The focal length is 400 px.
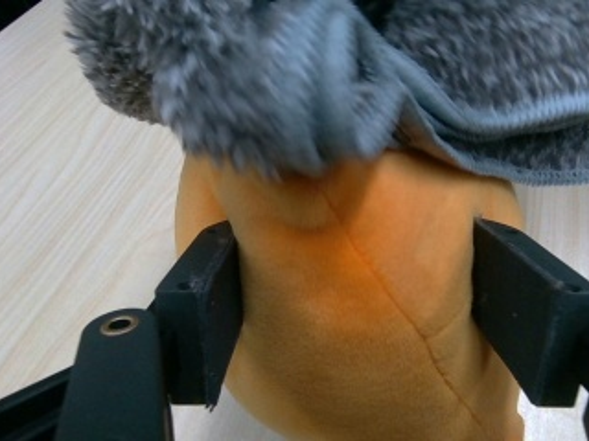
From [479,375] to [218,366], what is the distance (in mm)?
56

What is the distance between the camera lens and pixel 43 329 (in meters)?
0.22

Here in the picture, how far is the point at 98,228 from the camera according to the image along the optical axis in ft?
0.83

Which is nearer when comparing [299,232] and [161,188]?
[299,232]

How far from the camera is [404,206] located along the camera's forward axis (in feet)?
0.25

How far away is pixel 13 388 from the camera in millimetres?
200

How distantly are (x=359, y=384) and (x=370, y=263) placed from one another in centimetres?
2.5

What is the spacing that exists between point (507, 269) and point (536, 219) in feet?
0.45

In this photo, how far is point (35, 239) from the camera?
25.8cm

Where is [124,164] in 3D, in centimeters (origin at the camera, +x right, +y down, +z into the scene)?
(-11.7, -3.9, 28.3)

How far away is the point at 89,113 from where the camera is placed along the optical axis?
0.33m

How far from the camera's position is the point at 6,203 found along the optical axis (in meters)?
0.29

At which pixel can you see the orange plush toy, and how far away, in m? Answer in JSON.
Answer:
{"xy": [356, 313], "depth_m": 0.078}

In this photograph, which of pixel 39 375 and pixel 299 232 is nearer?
pixel 299 232

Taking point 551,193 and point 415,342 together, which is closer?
point 415,342

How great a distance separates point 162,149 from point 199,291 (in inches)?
9.30

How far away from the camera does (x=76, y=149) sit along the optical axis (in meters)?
0.31

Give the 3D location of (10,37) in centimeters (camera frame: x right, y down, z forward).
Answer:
(-30.9, -20.0, 45.7)
